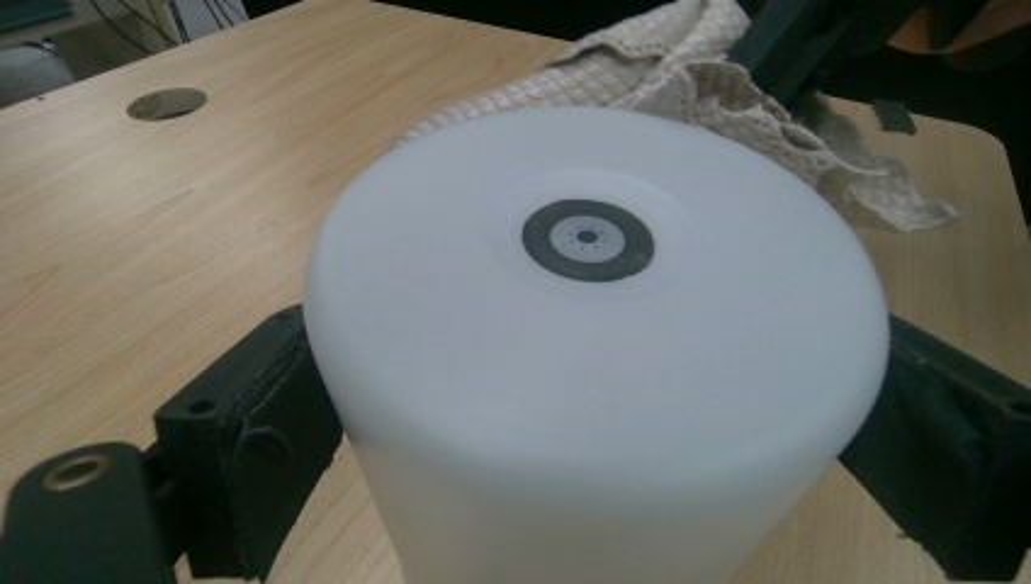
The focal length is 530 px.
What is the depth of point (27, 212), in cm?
27.2
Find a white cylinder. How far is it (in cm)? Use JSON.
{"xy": [604, 368], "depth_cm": 5.2}
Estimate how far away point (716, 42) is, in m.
0.117
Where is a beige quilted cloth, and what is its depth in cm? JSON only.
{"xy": [650, 66], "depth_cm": 11.6}
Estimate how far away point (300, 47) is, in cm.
43.6
